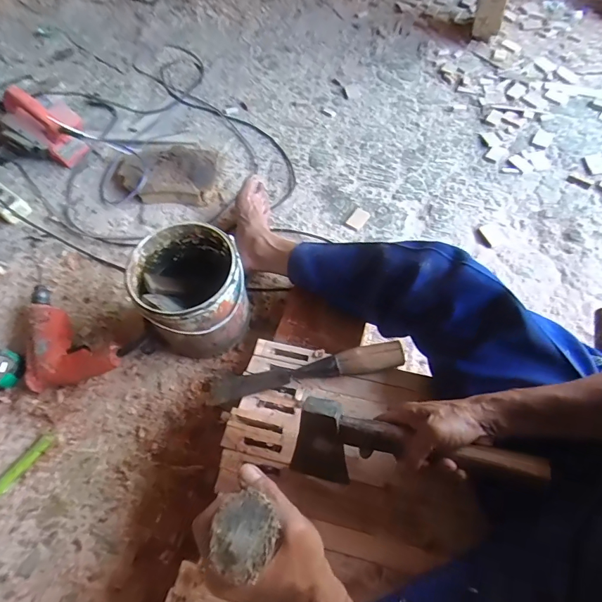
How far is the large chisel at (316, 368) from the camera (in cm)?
59.5
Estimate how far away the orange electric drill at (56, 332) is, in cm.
74.4
